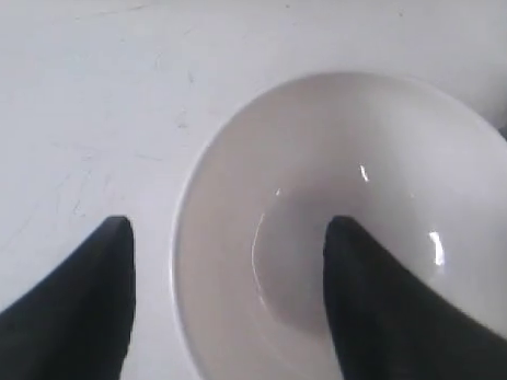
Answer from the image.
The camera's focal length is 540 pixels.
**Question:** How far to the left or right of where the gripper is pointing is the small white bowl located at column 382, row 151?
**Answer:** right by 2.2 inches

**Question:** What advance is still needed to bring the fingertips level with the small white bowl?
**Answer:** 3.1 inches

